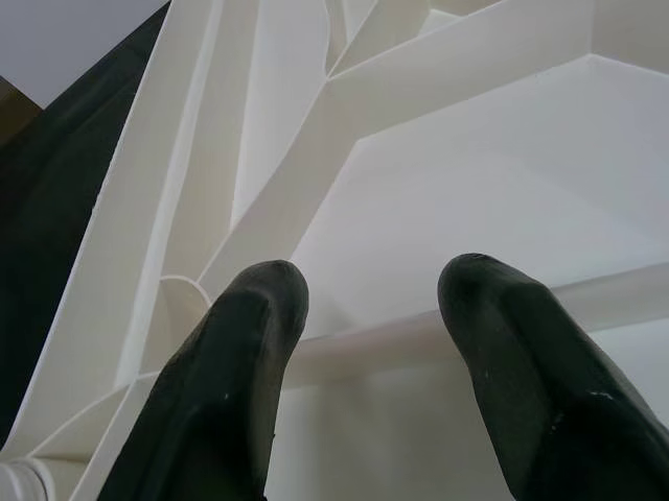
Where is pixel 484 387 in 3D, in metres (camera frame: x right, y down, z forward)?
(0.027, 0.026, 0.079)

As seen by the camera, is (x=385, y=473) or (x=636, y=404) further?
(x=385, y=473)

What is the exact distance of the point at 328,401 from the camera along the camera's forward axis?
12.0 centimetres

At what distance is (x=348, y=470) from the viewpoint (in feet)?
0.351

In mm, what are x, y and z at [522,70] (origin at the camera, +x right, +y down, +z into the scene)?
(69, -67, 159)

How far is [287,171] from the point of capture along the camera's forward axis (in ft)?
0.552

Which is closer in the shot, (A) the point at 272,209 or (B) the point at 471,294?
(B) the point at 471,294

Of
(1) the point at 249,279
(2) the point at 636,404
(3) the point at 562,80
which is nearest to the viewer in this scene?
(2) the point at 636,404

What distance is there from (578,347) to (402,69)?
0.451 feet

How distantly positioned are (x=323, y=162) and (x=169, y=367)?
12.6 centimetres

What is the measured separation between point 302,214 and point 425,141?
5.7 cm

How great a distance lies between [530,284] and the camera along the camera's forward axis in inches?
2.91

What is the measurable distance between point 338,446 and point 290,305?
5.0 centimetres

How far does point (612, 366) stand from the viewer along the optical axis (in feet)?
0.198

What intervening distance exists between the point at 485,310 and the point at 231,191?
0.154 m

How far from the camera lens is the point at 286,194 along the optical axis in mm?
168

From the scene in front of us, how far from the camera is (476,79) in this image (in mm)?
165

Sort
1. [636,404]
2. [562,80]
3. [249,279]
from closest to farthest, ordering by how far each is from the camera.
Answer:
[636,404], [249,279], [562,80]

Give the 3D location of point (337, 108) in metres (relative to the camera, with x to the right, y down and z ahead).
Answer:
(0.000, -0.059, 0.179)

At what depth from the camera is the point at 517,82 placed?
0.160 m

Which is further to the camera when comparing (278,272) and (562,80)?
(562,80)

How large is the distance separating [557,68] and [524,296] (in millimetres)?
121

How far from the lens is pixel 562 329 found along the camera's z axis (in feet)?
0.212
